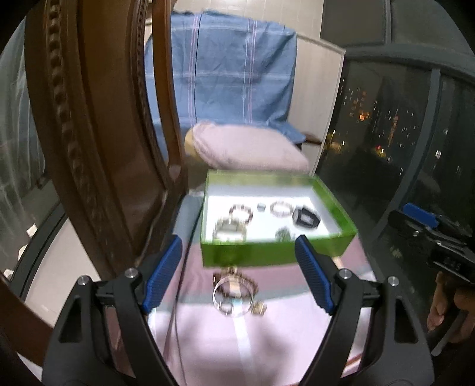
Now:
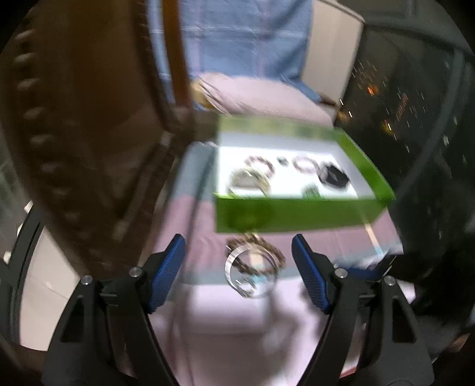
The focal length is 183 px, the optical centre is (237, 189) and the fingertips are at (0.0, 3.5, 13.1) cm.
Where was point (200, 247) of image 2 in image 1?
[191, 279]
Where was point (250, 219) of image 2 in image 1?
[231, 257]
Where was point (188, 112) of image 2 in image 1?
[180, 169]
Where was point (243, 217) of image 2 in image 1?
[226, 255]
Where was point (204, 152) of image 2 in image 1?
[196, 203]
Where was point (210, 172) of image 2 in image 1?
[200, 220]
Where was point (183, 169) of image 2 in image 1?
[178, 219]
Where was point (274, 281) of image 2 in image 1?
[249, 304]
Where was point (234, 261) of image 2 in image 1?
[218, 288]
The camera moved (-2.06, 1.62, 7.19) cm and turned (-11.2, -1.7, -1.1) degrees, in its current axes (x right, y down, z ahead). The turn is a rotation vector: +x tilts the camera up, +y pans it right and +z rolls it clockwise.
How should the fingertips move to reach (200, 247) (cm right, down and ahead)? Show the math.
Match in image 1: (191, 279)
Lens distortion: too large to triangulate
Depth by eye ~ 21.0 cm
Right of the camera ~ -4.6 cm
Down from the camera ~ 7.1 cm
Offset = (right, down, depth) - fingertips = (-4.6, 7.1, 21.0) - (0.0, 3.5, 13.1) = (-4.6, 3.6, 7.9) cm
Between the fingers? no
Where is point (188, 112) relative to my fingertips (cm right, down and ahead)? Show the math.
Match in image 1: (180, 169)
Lens distortion: too large to triangulate
Depth by eye ~ 27.2 cm
Right of the camera ~ -8.0 cm
Down from the camera ~ -12.5 cm
Offset = (right, down, depth) - fingertips = (-8.0, -12.5, 27.2) - (0.0, 3.5, 13.1) = (-8.0, -16.0, 14.1) cm
Between the fingers? no
